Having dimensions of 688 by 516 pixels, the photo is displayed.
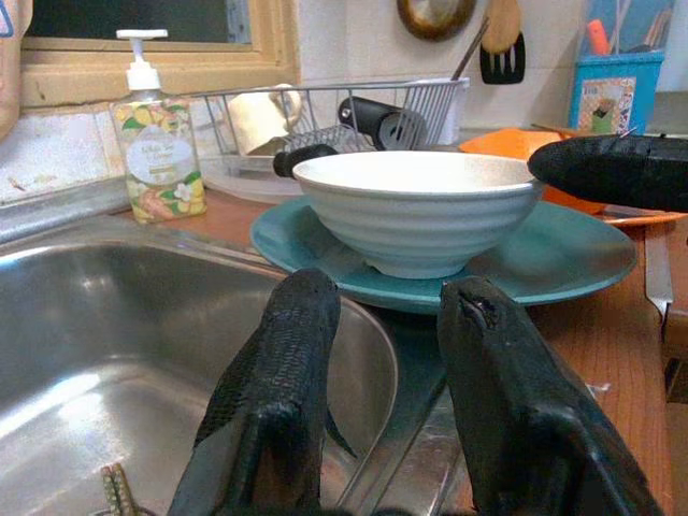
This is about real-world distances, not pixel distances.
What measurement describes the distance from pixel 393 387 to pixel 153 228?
31.7 centimetres

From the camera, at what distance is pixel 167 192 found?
451 mm

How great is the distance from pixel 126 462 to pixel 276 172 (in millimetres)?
321

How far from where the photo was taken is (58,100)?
47.5 cm

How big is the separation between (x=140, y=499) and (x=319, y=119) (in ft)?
2.284

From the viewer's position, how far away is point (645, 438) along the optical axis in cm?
17.3

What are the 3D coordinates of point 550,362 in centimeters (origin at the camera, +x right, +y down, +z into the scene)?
(3.1, 1.6, 6.7)

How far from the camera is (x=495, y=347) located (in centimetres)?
7.0

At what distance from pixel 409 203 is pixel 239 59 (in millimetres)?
627

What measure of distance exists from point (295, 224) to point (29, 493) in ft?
0.974

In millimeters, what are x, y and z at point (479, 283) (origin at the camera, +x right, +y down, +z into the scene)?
(28, 5, 91)

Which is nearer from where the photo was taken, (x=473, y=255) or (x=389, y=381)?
(x=389, y=381)

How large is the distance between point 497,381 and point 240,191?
46.9 centimetres

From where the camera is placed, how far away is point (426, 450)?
0.166m

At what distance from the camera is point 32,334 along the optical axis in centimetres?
39.2

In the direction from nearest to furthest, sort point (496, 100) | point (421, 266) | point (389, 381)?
point (389, 381)
point (421, 266)
point (496, 100)

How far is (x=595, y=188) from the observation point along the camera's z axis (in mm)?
205

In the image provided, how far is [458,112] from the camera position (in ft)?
2.223

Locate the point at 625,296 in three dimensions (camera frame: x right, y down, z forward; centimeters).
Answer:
(17.5, 2.3, 27.4)

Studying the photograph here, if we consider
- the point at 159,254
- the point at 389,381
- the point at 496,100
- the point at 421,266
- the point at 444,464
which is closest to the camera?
the point at 444,464

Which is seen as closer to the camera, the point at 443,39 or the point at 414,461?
the point at 414,461

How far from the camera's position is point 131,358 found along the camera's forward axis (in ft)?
1.439

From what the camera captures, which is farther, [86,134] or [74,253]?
[86,134]
